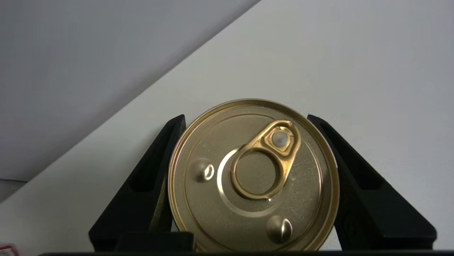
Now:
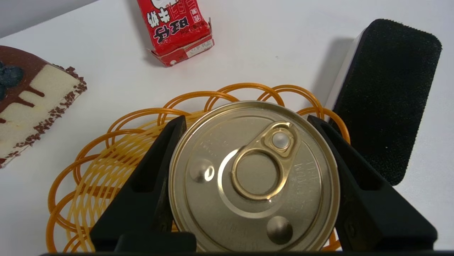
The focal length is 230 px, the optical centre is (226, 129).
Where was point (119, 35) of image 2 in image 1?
out of view
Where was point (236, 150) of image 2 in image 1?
moved
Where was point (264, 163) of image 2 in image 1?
moved
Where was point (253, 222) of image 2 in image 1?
moved
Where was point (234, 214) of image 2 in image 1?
moved
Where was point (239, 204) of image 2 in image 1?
moved
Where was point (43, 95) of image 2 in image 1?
out of view
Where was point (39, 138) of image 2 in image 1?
out of view
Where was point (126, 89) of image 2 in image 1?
out of view
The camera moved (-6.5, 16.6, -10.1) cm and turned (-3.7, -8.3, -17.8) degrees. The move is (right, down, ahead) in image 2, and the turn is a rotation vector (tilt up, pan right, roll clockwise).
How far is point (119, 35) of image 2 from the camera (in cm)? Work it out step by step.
Match in image 1: out of view, so can't triangulate
Depth by eye ~ 22.9 cm
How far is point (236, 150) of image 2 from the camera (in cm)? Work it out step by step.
Match in image 1: it moved, so can't triangulate
Depth by eye ~ 8.9 cm
